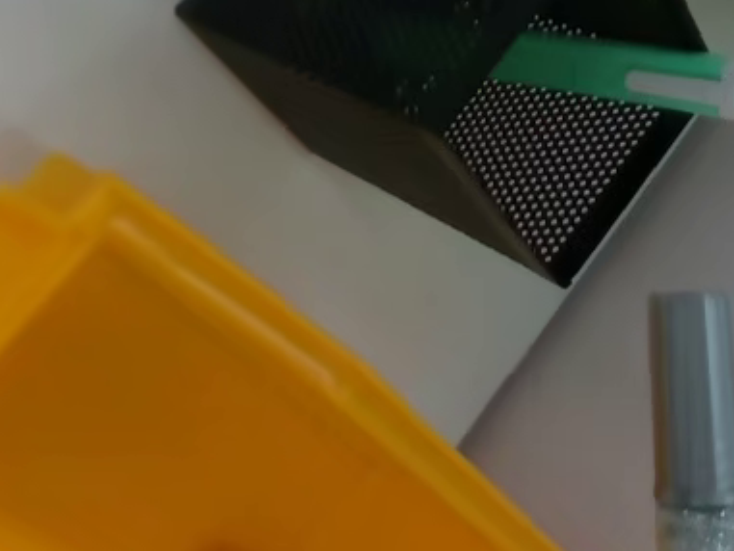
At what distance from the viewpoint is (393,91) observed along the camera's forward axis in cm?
25.4

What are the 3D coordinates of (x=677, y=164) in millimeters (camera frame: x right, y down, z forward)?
(133, -47, 493)

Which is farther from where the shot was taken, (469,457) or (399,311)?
(469,457)

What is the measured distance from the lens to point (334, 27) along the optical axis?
10.86 inches

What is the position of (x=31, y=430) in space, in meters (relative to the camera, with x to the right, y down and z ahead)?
(-0.094, 0.043, 0.338)

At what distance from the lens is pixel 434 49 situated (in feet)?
0.83

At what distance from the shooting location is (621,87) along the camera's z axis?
0.30m

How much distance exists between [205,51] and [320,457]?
157 millimetres

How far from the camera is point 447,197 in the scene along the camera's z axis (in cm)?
28.3

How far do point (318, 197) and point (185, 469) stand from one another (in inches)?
3.78

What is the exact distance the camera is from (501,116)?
326 millimetres

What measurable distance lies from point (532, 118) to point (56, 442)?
0.17m

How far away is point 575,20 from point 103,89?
5.13 inches

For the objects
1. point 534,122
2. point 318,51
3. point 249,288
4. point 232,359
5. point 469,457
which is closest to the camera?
point 249,288

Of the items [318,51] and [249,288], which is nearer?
[249,288]

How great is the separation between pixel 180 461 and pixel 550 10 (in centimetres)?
18.0

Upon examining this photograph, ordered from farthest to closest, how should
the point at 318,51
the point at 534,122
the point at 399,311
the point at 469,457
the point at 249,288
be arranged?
the point at 469,457 > the point at 399,311 > the point at 534,122 > the point at 318,51 > the point at 249,288

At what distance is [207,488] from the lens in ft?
1.27

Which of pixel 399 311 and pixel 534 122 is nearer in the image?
pixel 534 122

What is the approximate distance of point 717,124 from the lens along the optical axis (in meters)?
0.49

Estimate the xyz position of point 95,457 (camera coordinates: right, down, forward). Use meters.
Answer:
(-0.080, 0.054, 0.355)

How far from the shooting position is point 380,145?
28.6cm

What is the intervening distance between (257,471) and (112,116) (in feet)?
0.46
